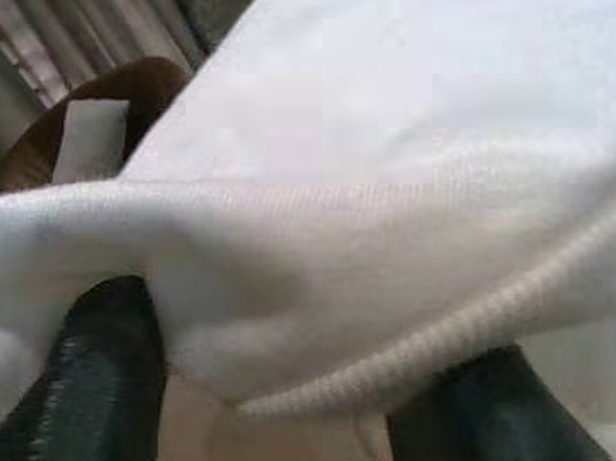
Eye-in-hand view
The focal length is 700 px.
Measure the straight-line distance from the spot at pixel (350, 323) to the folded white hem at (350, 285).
0.4 cm
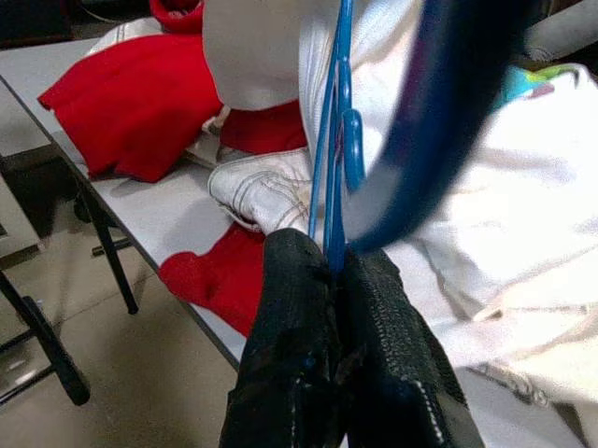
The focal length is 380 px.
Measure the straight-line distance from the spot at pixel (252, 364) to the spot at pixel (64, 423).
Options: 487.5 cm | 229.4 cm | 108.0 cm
108.0 cm
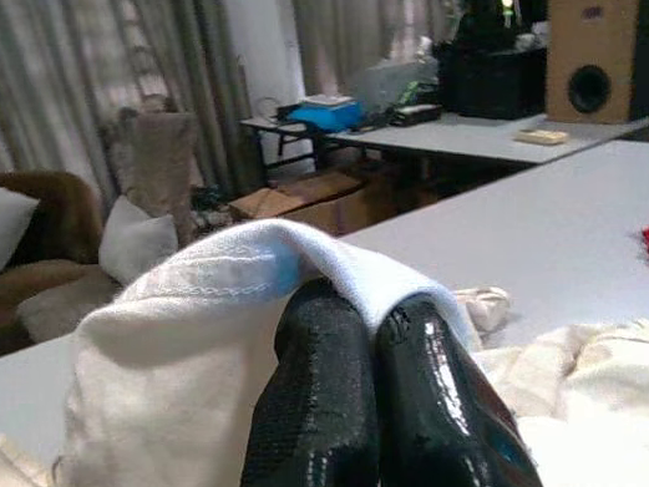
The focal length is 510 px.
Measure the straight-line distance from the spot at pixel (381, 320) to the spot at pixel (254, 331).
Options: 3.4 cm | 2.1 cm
3.4 cm
